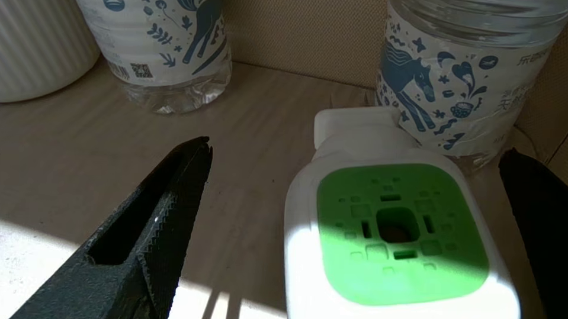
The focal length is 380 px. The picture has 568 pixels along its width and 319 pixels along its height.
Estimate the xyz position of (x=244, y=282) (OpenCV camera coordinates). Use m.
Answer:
(-0.016, 0.053, 0.165)

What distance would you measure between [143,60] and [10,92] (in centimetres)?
10.2

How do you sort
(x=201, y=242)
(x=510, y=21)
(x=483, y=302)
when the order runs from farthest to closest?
(x=201, y=242)
(x=510, y=21)
(x=483, y=302)

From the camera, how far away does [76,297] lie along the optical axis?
6.9 cm

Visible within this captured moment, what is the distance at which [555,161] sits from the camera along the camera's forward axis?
0.17 meters

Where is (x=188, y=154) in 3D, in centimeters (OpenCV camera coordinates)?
(-2.5, -0.1, 10.7)

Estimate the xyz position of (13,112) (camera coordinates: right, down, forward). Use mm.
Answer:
(-164, -29, 251)

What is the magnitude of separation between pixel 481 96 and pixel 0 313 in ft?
0.70

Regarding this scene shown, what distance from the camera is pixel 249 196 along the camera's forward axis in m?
0.20

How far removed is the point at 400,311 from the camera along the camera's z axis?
0.07 m

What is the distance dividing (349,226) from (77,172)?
18.2cm

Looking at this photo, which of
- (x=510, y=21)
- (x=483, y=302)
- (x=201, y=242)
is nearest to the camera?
(x=483, y=302)

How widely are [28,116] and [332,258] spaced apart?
0.24m

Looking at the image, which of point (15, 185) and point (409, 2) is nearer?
point (409, 2)

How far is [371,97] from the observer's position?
0.23 metres

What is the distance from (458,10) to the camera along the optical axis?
0.12m

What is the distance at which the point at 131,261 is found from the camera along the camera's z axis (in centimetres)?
7.6

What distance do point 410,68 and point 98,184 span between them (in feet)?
0.55

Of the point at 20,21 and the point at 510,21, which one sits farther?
the point at 20,21

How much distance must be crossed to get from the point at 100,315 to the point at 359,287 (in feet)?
0.15

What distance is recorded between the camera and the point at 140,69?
8.04 inches

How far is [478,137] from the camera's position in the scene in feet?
0.52
